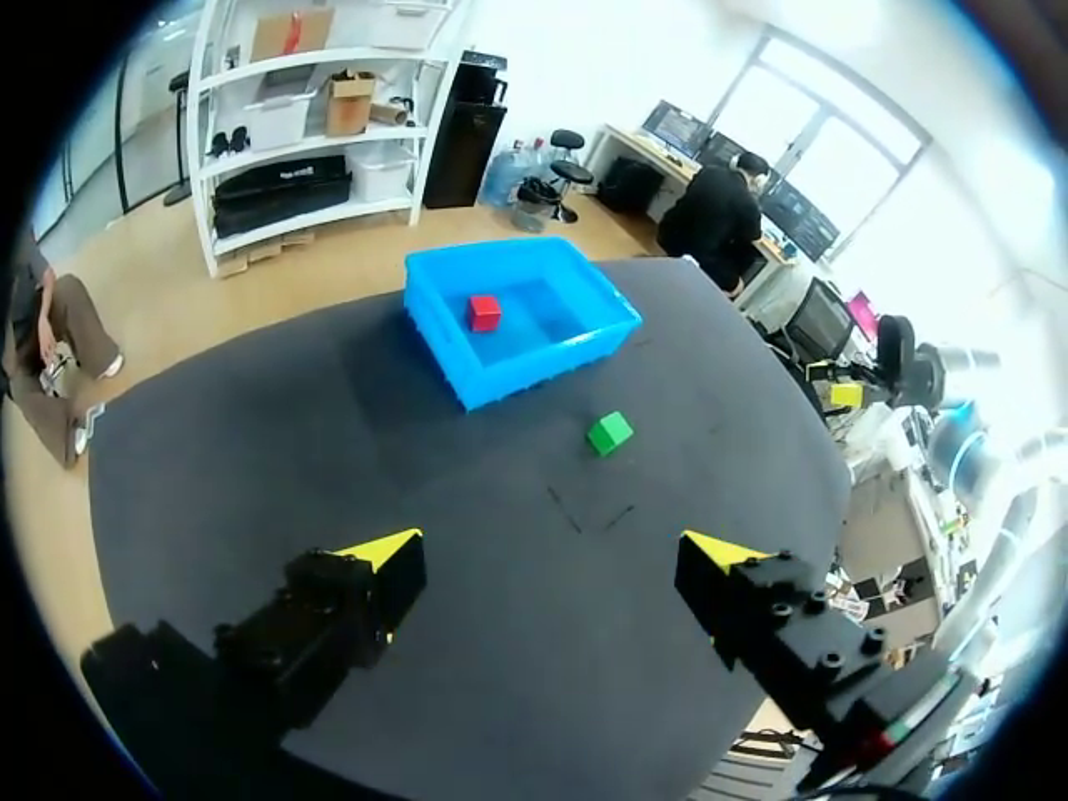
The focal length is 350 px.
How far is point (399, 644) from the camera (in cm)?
19.8
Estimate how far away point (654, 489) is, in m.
0.364
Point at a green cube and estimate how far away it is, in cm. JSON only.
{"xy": [613, 429], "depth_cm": 34.8}
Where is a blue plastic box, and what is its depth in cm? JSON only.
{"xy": [564, 317], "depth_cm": 45.4}
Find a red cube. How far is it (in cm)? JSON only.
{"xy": [484, 309], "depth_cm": 36.3}
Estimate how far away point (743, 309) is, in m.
2.535
